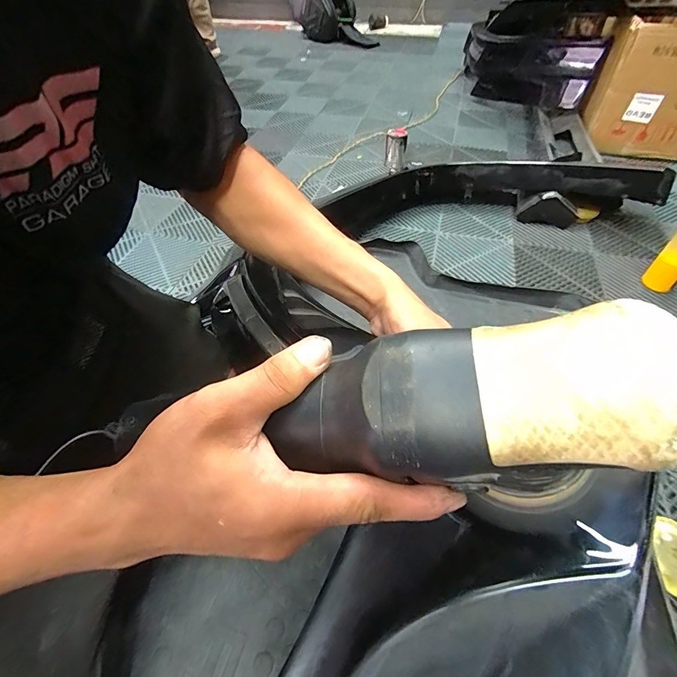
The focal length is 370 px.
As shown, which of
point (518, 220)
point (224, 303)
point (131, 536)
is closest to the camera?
point (131, 536)

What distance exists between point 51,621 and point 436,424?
44.2cm

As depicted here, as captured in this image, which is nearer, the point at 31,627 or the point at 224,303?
the point at 31,627

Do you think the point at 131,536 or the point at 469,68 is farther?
the point at 469,68

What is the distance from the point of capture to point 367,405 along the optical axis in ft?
0.52

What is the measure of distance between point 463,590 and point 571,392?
145mm

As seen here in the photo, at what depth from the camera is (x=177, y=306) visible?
48.9 cm

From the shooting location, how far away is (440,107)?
1602 mm

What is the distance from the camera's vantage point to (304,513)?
15.6 cm

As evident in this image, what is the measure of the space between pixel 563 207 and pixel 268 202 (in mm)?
969

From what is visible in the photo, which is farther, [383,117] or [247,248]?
[383,117]

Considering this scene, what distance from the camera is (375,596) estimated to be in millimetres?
228

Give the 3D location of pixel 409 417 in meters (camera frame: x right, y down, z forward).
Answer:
(0.028, 0.031, 0.146)

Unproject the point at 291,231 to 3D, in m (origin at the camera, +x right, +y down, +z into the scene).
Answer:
(-0.046, -0.105, 0.361)

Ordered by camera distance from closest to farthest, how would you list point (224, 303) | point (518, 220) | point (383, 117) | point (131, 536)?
1. point (131, 536)
2. point (224, 303)
3. point (518, 220)
4. point (383, 117)

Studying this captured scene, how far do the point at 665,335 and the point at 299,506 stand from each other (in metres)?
0.15

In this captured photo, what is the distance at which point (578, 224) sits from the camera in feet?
3.31

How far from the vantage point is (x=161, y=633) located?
0.46m

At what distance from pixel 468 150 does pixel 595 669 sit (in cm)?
145.3

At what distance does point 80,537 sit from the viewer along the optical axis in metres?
0.17

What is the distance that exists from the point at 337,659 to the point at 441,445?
0.17m

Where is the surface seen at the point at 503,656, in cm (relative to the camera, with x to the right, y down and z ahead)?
(8.6, 16.6, 19.2)

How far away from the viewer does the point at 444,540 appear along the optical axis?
0.763 feet
